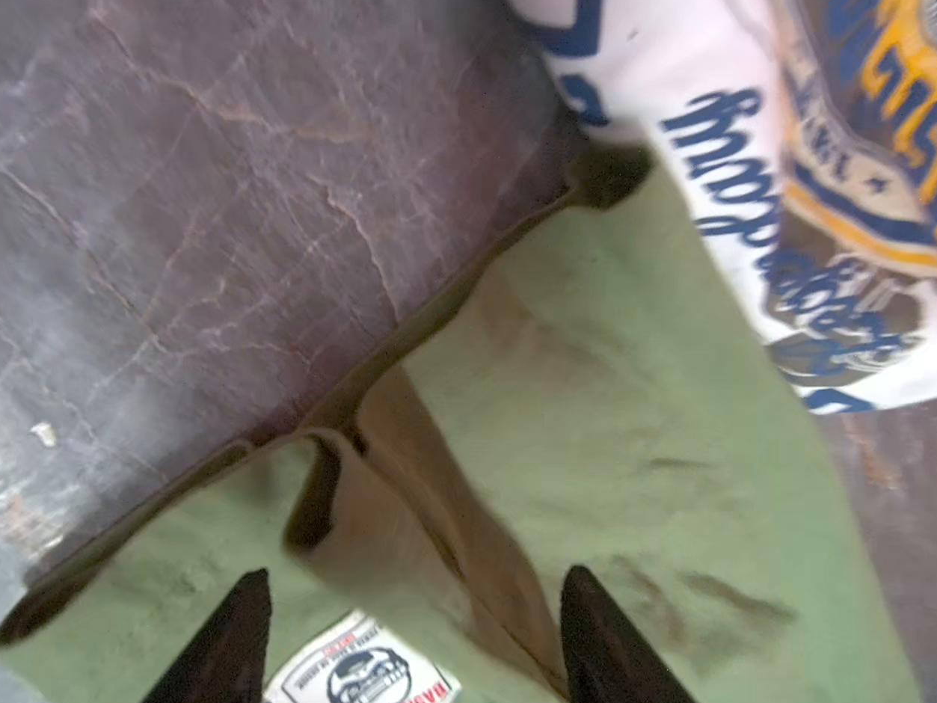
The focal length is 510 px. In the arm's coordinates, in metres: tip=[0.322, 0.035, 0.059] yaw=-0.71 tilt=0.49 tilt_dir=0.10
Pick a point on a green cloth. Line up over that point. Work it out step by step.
Green cloth: pixel (583, 423)
Where the gripper would land: (350, 485)
Gap right in the picture ≈ 0.071 m
Gap up in the picture ≈ 0.011 m
Picture right, in the arm's axes = (cos(yaw), sin(yaw)) = (cos(-0.71), sin(-0.71)) = (0.758, -0.652)
Picture up, in the arm's axes = (-sin(yaw), cos(yaw)) = (0.652, 0.758)
Move = gap right × picture right + gap up × picture up = 0.071 × (0.758, -0.652) + 0.011 × (0.652, 0.758) = (0.061, -0.038) m
Goal = tip + move = (0.322, 0.035) + (0.061, -0.038) = (0.383, -0.003) m
Distance to move = √(0.061² + (-0.038)²) = 0.072 m
Lined up before the move (within 0.02 m)? 0.072 ≥ 0.02, so no
